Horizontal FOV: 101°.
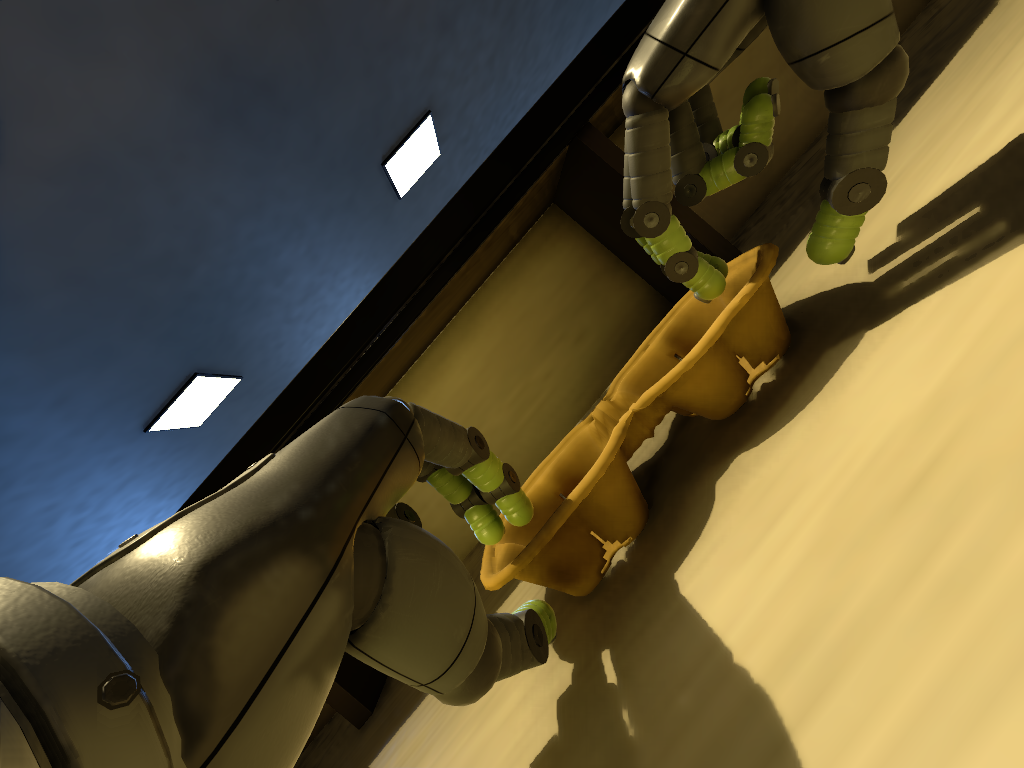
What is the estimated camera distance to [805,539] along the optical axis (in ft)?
0.384

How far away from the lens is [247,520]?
0.074m

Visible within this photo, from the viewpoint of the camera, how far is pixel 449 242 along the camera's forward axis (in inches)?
13.59

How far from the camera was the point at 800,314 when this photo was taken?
0.707 ft

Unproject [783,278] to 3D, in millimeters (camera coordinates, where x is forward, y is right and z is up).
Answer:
(271, 174, 68)

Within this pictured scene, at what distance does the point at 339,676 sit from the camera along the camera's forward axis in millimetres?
354

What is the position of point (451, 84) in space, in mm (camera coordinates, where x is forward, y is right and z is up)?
(3436, -492, 2435)

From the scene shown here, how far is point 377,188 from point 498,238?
371.1 cm

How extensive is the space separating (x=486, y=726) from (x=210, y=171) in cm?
288.6

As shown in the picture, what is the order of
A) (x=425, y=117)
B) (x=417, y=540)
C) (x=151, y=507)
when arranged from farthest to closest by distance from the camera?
(x=151, y=507), (x=425, y=117), (x=417, y=540)

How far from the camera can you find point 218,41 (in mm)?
1842

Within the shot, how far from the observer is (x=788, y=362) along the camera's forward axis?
0.192m

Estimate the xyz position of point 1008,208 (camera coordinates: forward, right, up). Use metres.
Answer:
(0.143, 0.168, 0.059)

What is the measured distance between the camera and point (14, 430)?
2.352 metres

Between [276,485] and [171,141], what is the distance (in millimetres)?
2691

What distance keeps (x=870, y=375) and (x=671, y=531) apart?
0.090 m

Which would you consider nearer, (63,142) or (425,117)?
(63,142)

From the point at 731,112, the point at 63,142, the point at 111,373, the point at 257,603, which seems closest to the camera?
the point at 257,603

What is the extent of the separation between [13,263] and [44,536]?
102.41 inches

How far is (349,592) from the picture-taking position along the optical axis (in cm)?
7.9

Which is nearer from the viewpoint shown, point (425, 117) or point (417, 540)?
point (417, 540)

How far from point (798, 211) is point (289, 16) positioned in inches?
104.49

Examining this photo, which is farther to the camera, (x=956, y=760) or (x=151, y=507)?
(x=151, y=507)
